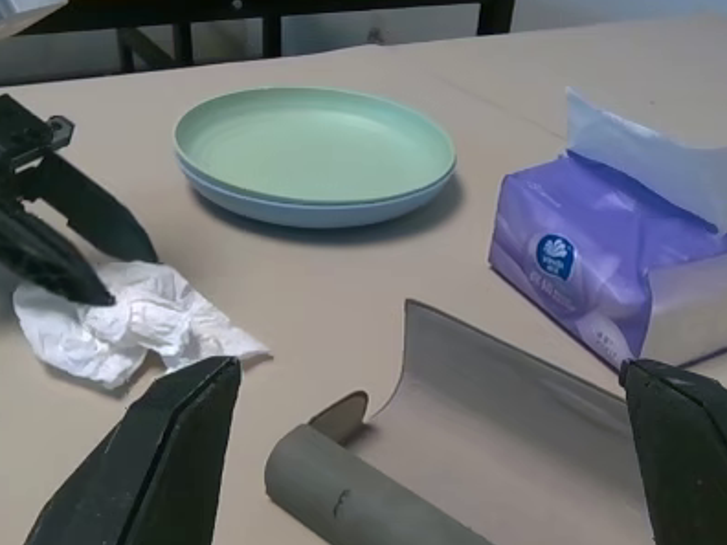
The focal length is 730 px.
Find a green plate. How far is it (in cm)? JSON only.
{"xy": [285, 145], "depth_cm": 52.3}
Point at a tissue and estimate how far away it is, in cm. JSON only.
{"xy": [625, 233], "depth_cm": 34.5}
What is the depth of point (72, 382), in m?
0.31
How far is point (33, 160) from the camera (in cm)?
35.0
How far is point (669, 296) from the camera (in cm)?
32.3
